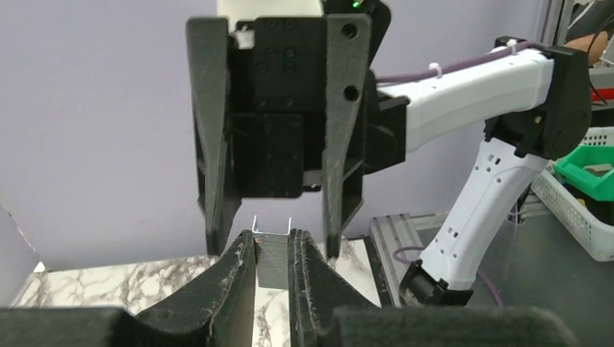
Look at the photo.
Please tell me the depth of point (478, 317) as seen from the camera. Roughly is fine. Roughly 3 cm from the viewpoint.
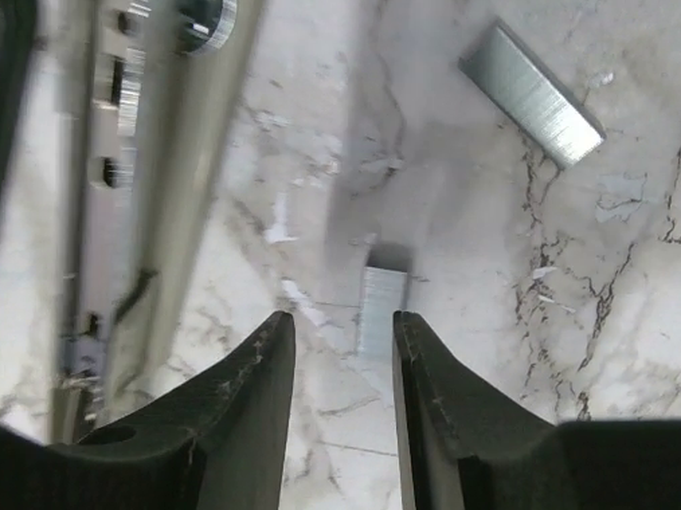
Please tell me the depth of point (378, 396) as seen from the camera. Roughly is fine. Roughly 20 cm from the viewpoint.
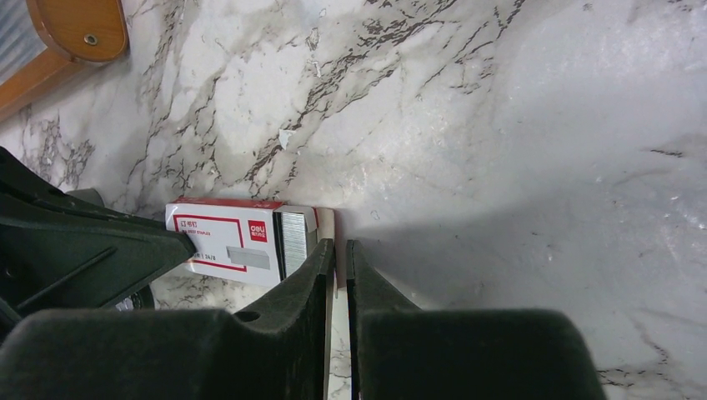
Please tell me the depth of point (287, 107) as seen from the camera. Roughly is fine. Roughly 16 cm from the viewpoint.
